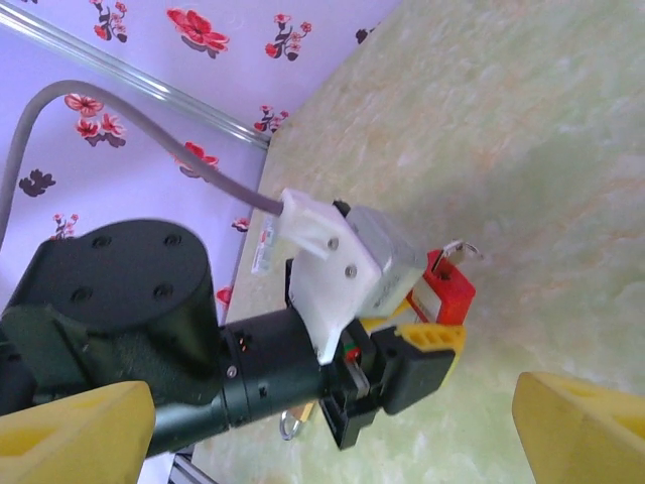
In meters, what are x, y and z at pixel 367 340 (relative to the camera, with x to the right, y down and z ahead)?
(0.022, 0.050, 0.203)

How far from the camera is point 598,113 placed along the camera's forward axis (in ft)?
0.870

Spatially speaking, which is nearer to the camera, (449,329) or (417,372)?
(417,372)

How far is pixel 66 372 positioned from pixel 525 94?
36.2 centimetres

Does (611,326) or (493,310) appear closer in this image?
(611,326)

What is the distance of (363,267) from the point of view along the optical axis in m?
0.170

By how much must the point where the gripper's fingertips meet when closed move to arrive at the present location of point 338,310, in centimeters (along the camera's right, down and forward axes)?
(0.4, -0.5, 9.0)

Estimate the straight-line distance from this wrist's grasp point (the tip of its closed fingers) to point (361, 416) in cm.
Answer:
12.7

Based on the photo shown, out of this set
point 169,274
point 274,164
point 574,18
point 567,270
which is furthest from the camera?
point 274,164

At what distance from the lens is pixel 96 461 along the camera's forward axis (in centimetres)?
7.3

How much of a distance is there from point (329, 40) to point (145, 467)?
861 mm

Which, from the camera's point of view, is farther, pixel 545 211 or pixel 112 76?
pixel 112 76

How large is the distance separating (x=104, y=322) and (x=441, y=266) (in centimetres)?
18.6

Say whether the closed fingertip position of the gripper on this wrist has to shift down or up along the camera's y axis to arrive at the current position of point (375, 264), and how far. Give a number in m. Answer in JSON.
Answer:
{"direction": "up", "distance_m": 0.027}

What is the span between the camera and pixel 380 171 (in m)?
0.476

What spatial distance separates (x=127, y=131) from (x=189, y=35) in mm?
251

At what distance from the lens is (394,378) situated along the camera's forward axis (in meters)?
0.210

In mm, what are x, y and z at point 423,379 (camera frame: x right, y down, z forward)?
(55, 77, 220)

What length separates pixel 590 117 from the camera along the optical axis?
26.9 centimetres

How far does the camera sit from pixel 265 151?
1033 mm

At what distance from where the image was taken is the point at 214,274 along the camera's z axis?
34.84 inches

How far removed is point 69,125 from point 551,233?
88.7 cm

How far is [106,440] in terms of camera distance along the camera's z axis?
76mm

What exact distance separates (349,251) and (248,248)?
2.127ft

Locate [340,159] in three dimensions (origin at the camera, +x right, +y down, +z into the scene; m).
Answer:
(0.022, -0.122, 0.580)

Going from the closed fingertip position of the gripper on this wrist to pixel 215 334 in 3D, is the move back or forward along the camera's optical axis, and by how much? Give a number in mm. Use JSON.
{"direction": "forward", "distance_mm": 75}

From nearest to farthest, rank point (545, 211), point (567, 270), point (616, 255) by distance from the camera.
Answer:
point (616, 255) < point (567, 270) < point (545, 211)
